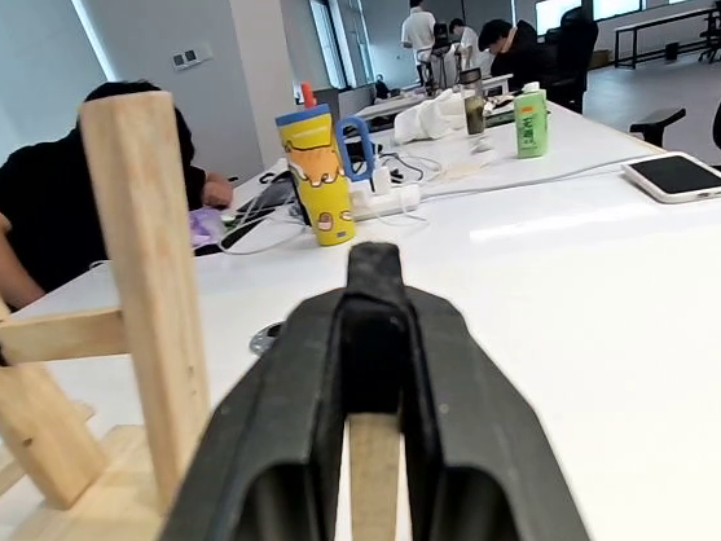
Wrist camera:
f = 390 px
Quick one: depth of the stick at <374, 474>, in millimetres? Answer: 85 millimetres.
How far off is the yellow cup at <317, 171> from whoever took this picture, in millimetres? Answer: 600 millimetres.
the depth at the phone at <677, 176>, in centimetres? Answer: 51.8 centimetres.
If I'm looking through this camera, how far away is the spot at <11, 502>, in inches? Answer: 11.3 inches.
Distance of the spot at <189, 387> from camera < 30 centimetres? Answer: Yes.
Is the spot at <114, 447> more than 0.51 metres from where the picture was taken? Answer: No.
